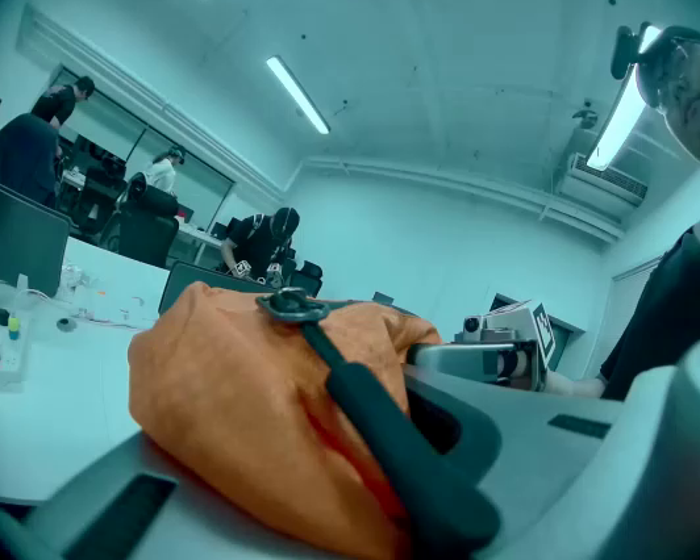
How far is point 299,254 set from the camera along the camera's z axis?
3080 millimetres

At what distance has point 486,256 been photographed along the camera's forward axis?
6.456ft

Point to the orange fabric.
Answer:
(230, 409)

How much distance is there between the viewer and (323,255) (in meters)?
2.883

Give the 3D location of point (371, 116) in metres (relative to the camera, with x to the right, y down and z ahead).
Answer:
(0.256, -2.227, 2.199)

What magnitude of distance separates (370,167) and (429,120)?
1.073 meters

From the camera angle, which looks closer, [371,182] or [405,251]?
[405,251]

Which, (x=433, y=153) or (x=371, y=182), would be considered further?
(x=371, y=182)

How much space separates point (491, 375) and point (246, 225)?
1.529 m

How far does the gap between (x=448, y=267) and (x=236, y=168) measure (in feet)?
11.637

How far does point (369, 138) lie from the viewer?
2591 mm

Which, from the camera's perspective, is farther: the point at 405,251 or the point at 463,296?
the point at 405,251

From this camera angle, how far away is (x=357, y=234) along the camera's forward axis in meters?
2.712

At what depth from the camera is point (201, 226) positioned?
2.988 meters

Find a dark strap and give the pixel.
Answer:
[371,420]

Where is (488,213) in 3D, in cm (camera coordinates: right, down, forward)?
(168.5, -80.1, 201.1)

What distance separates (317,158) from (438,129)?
82.49 inches

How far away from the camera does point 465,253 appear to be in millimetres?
2078

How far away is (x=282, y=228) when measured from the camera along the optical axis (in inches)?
49.41
